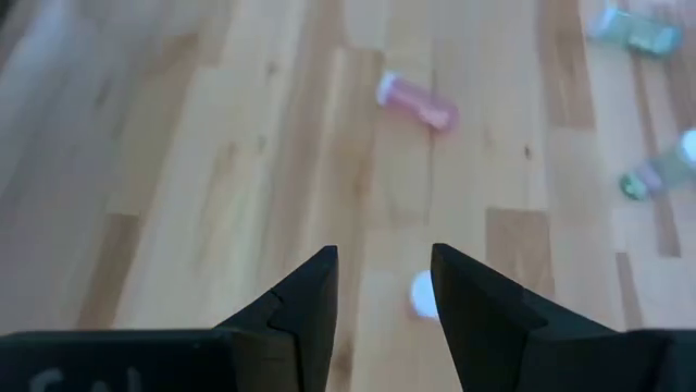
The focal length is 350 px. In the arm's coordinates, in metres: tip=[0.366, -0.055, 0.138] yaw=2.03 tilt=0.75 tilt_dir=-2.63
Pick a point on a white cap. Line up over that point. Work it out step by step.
White cap: at (424, 304)
Going straight down, the gripper lands at: (376, 309)
Error right in the picture ≈ 0.025 m
Error up in the picture ≈ -0.003 m
Picture right, in the arm's axes = (cos(yaw), sin(yaw)) = (cos(2.03), sin(2.03)) = (-0.443, 0.896)
Picture up, in the arm's axes = (-sin(yaw), cos(yaw)) = (-0.896, -0.443)
Move = error right × picture right + error up × picture up = 0.025 × (-0.443, 0.896) + (-0.003) × (-0.896, -0.443) = (-0.008, 0.024) m
Goal = tip + move = (0.366, -0.055) + (-0.008, 0.024) = (0.358, -0.031) m
Length of the move = √((-0.008)² + 0.024²) = 0.025 m
Lined up before moving (within 0.02 m)? 0.025 ≥ 0.02, so no
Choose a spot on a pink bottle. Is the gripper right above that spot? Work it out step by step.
Pink bottle: at (402, 96)
Going straight down, the gripper lands at: (376, 309)
Error right in the picture ≈ 0.025 m
Error up in the picture ≈ 0.164 m
Picture right, in the arm's axes = (cos(yaw), sin(yaw)) = (cos(2.03), sin(2.03)) = (-0.443, 0.896)
Picture up, in the arm's axes = (-sin(yaw), cos(yaw)) = (-0.896, -0.443)
Move = error right × picture right + error up × picture up = 0.025 × (-0.443, 0.896) + 0.164 × (-0.896, -0.443) = (-0.158, -0.050) m
Goal = tip + move = (0.366, -0.055) + (-0.158, -0.050) = (0.208, -0.105) m
Length of the move = √((-0.158)² + (-0.050)²) = 0.166 m
Lined up (within 0.02 m)? 0.166 ≥ 0.02, so no
